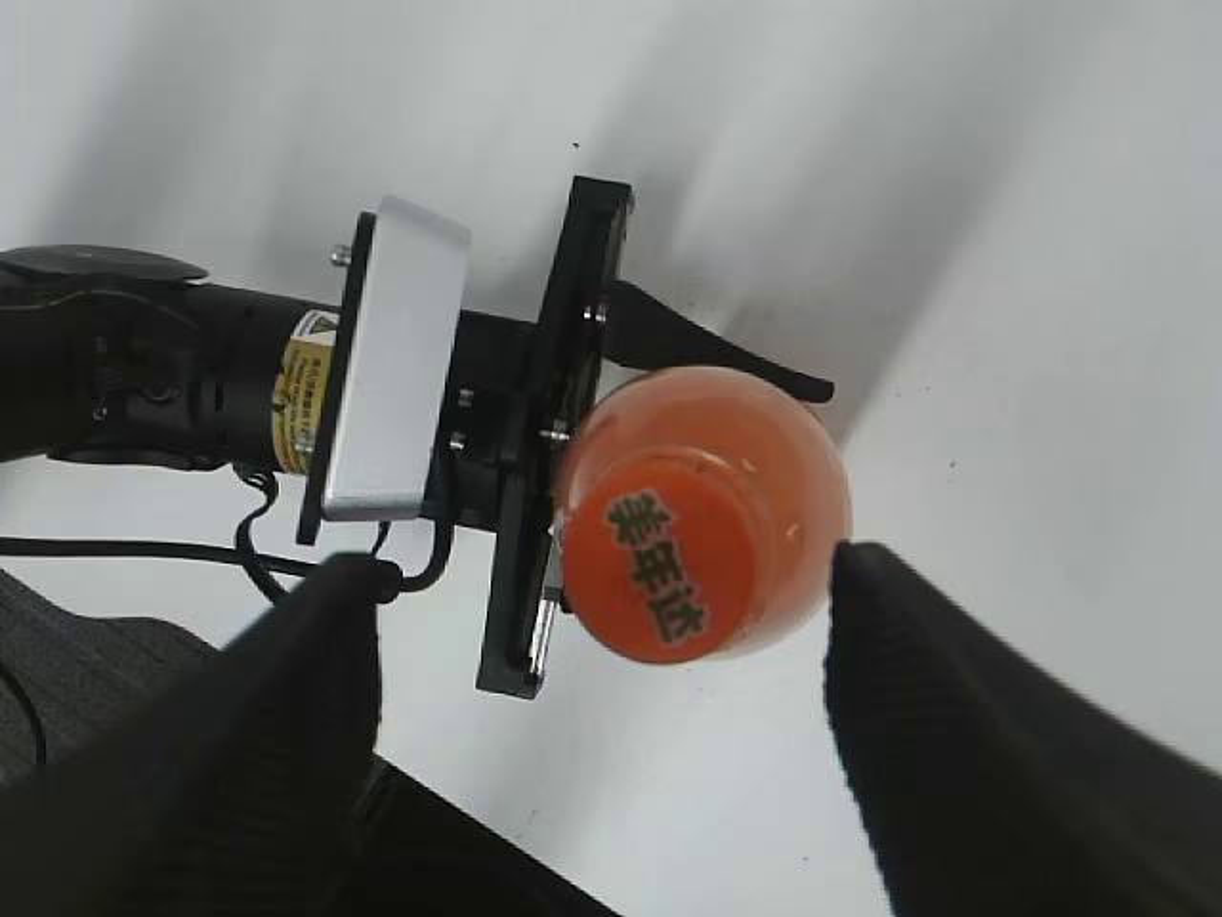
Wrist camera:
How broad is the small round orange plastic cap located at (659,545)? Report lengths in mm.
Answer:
28 millimeters
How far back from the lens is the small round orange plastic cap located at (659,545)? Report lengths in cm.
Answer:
13.1 centimeters
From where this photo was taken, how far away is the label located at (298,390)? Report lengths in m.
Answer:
0.274 meters
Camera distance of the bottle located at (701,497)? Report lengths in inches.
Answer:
5.1 inches
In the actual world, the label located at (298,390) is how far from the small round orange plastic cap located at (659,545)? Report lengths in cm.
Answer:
17.6 centimeters
